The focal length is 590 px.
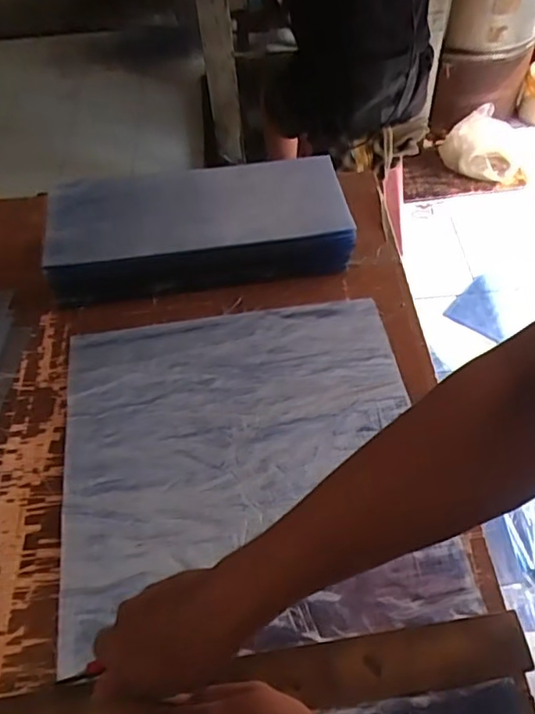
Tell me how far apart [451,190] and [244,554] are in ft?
7.361

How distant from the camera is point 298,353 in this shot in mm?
683

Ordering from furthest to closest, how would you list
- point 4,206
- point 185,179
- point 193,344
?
point 4,206 > point 185,179 > point 193,344

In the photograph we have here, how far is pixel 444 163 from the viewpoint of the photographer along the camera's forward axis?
2.378 meters

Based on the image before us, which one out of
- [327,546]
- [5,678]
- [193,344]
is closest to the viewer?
[327,546]

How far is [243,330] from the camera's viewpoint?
2.297 feet

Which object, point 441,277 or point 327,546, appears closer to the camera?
point 327,546

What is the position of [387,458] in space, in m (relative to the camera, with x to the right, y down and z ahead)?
(0.082, 0.069, 0.401)

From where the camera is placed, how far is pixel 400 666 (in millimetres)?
482

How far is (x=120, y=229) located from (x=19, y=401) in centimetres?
23.6

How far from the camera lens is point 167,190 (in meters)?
0.773

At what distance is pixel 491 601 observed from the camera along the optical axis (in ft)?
1.717

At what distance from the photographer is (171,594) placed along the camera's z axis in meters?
0.422

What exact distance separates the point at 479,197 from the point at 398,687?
221.5cm

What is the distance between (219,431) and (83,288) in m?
0.259

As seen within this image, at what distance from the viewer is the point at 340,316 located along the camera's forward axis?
71.8 centimetres

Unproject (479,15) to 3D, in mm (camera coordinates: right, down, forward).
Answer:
(793, -1274, 2232)

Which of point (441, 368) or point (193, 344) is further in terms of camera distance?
point (441, 368)

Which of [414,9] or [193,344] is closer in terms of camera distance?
[193,344]

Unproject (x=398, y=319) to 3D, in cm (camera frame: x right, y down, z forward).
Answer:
(16.3, -4.6, 73.4)

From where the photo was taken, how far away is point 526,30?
236.2 cm

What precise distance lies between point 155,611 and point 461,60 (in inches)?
95.47

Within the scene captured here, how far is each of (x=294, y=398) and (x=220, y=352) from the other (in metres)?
0.104
